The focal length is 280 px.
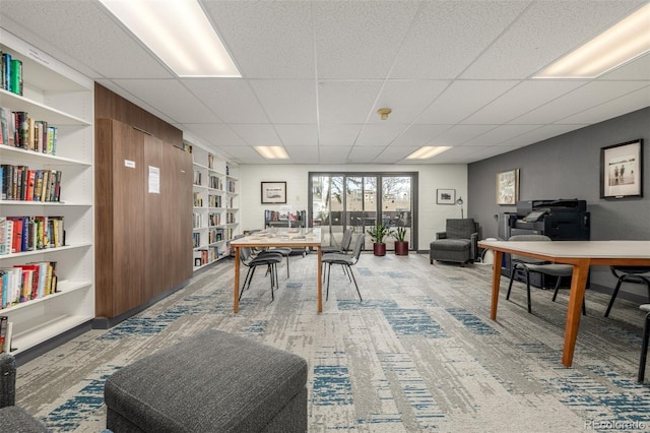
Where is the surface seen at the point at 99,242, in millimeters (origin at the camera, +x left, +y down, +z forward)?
(2279, 261, 2793)

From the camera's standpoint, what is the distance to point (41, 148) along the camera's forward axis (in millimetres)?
2320

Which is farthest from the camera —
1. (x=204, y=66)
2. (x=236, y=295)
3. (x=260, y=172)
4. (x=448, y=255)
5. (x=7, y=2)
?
(x=260, y=172)

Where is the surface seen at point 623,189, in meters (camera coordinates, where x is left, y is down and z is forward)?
(-4.04, -0.36, 3.75)

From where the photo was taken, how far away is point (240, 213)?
7711 mm

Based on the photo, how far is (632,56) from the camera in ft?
7.84

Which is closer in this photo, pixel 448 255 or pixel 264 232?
pixel 264 232

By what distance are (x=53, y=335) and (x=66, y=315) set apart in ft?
1.47

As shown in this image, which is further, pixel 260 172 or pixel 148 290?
pixel 260 172

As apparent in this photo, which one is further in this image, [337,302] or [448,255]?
[448,255]

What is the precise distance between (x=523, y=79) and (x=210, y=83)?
315 cm

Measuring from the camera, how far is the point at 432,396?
1.73 metres

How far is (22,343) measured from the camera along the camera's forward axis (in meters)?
2.14

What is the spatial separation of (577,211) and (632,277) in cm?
174

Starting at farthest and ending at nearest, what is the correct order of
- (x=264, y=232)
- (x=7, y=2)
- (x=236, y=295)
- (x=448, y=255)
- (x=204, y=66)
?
(x=448, y=255), (x=264, y=232), (x=236, y=295), (x=204, y=66), (x=7, y=2)

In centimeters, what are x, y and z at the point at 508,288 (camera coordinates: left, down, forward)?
(-254, 99, 384)

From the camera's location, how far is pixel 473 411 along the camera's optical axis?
1.60 metres

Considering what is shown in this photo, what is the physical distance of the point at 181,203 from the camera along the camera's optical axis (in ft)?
13.5

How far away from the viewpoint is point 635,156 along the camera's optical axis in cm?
359

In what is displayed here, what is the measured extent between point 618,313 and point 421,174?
204 inches

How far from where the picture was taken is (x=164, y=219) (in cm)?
365

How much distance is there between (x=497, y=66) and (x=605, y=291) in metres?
3.71

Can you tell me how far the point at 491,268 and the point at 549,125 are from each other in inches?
109
